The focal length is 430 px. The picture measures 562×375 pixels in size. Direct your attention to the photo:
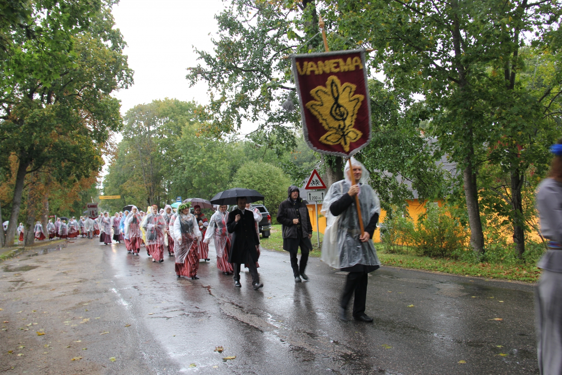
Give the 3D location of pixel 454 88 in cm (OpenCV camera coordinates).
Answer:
(419, -240, 1042)

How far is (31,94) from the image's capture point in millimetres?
26141

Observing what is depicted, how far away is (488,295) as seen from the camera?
6.82m

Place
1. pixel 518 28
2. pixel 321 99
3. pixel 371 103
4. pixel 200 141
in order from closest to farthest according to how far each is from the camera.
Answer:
pixel 321 99, pixel 518 28, pixel 371 103, pixel 200 141

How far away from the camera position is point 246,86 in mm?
17672

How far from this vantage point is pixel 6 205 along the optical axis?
40.1 metres

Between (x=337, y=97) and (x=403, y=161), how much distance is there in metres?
9.37

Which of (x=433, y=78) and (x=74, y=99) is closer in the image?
(x=433, y=78)

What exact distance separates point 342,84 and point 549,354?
3845 mm

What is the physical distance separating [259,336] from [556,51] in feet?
32.3

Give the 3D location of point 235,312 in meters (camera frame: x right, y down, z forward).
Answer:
(-0.67, 1.86, 6.42)

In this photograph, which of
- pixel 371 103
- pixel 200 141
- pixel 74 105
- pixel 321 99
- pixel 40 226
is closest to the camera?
pixel 321 99

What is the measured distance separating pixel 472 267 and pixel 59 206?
46114mm

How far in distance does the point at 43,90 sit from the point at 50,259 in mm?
12848

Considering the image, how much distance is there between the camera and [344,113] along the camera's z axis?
18.8ft

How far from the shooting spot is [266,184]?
142 ft

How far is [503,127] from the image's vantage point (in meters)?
9.61

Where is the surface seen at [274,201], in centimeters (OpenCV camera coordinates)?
(-60, 138, 4244)

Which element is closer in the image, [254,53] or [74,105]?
[254,53]

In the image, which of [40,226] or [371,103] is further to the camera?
[40,226]

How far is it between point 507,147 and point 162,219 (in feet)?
37.1

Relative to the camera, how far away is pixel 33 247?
93.3 feet

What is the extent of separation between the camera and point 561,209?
291 centimetres
